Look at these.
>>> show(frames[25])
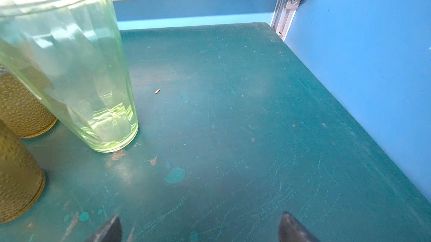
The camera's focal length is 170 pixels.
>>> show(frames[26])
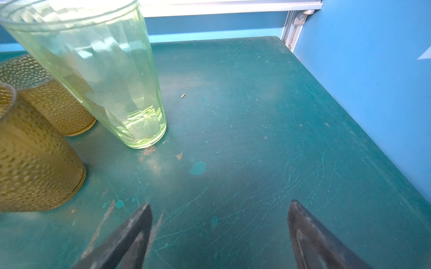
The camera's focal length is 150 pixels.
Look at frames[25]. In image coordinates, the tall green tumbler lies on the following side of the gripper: left.
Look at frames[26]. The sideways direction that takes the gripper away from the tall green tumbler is right.
